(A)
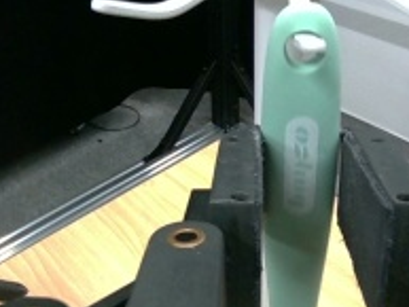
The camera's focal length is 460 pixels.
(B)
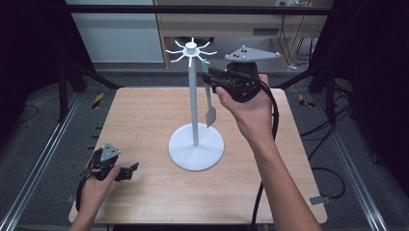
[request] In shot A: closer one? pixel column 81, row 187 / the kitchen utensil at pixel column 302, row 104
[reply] kitchen utensil at pixel column 302, row 104
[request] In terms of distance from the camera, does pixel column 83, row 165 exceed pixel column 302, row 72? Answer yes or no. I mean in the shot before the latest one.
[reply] Yes
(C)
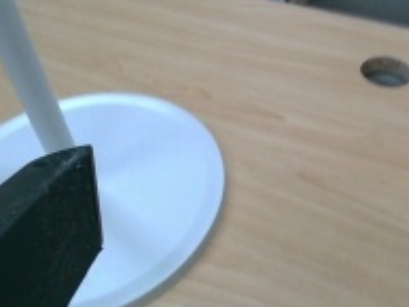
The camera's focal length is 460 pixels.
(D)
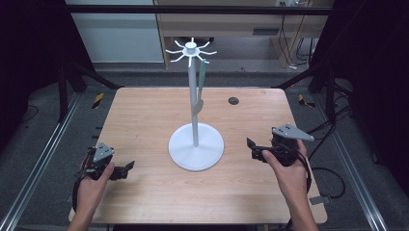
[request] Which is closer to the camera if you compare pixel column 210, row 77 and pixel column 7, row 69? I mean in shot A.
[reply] pixel column 7, row 69
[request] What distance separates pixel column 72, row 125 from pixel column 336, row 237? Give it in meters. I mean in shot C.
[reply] 0.2
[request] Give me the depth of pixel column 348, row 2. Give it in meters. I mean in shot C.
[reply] 1.7
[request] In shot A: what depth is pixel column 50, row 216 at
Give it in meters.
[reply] 1.4
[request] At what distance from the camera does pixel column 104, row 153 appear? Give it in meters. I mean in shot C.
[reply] 0.4
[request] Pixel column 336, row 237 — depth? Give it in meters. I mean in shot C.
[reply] 0.3
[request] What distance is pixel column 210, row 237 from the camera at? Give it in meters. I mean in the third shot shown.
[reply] 0.3
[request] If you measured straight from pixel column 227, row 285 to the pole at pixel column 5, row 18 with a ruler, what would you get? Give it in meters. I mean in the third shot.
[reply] 0.2
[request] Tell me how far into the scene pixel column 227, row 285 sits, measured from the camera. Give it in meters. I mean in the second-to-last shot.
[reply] 0.3
